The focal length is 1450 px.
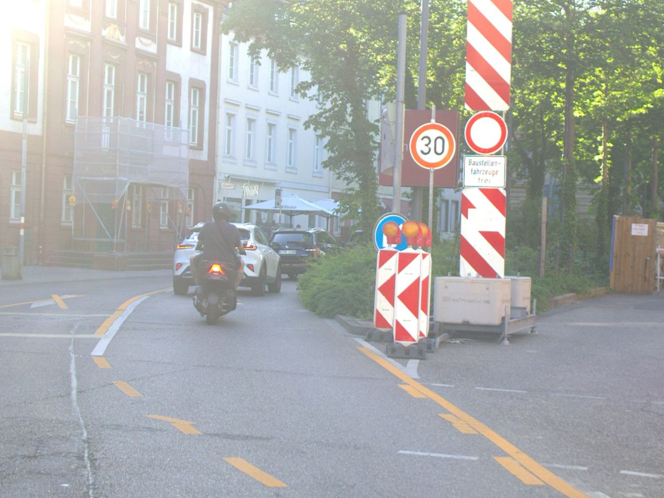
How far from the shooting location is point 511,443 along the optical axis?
32.4 ft

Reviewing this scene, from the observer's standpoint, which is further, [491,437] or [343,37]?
[343,37]

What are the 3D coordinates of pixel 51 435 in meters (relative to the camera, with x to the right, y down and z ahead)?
(-1.86, 1.23, 9.62)

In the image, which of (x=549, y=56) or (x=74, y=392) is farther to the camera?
(x=549, y=56)

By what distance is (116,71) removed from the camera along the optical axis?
167 ft

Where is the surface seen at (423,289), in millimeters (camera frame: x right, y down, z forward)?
(1042, 463, 16563)

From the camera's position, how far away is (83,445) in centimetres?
925

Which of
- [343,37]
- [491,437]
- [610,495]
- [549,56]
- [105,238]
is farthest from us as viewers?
[105,238]

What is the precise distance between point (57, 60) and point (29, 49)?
4.37 ft

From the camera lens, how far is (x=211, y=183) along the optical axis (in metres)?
59.2

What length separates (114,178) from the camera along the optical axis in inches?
1897

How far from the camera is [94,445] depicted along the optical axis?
921cm

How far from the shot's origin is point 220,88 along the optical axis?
2347 inches

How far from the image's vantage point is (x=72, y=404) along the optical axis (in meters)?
11.1

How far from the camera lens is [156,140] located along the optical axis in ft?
161

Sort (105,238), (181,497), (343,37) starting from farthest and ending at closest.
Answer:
1. (105,238)
2. (343,37)
3. (181,497)

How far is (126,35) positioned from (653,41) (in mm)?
20507

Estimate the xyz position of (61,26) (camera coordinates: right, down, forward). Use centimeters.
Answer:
(-871, -712, 4678)

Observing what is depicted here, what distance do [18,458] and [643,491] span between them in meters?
3.67

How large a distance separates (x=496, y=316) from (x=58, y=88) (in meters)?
30.4

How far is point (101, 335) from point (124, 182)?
102 feet

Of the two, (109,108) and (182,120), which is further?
(182,120)

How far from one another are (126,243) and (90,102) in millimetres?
5522
